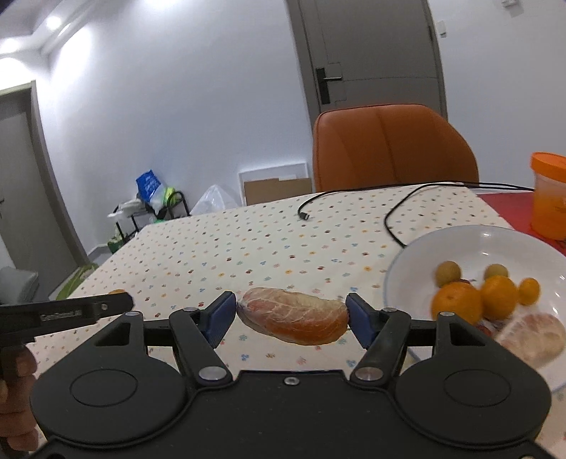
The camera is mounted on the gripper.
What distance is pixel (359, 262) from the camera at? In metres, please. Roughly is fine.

0.29 metres, roughly.

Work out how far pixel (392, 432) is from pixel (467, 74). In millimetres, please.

Best guess: 1559 millimetres.

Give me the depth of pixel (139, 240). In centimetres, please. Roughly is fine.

Somewhere near 50 centimetres.

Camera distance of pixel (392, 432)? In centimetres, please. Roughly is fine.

Roughly 4 centimetres from the viewpoint.

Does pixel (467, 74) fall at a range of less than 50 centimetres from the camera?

no

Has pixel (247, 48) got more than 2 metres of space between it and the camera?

no

